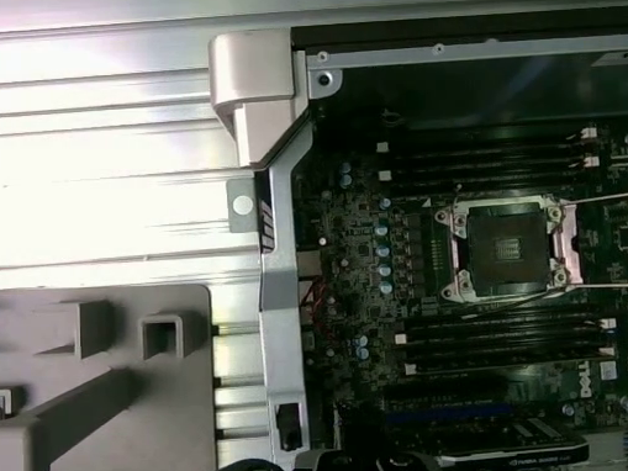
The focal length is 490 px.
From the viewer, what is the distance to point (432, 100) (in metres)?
0.293

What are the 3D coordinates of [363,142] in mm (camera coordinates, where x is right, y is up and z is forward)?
(36, 67, 354)

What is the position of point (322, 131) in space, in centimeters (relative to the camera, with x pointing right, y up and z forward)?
(0.6, 7.1, 33.7)

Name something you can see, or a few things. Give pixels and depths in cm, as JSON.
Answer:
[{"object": "tray", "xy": [179, 421], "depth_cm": 36.3}, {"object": "long grey post", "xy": [54, 428], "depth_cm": 25.6}]

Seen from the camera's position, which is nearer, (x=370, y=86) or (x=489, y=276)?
(x=370, y=86)

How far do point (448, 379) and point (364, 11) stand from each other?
11.20 inches

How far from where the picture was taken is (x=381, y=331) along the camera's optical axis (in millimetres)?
351

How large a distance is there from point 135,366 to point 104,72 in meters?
0.228

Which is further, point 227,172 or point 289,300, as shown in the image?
point 227,172

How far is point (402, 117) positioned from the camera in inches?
12.86

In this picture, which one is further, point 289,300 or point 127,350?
point 127,350

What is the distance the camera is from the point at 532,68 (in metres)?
0.241

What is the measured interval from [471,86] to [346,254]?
0.144 metres

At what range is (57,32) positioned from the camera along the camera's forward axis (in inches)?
15.29

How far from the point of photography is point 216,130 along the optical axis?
38.0 centimetres

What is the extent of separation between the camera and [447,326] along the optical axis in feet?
1.145

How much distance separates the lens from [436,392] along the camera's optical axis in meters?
0.347

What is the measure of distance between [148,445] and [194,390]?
0.178ft
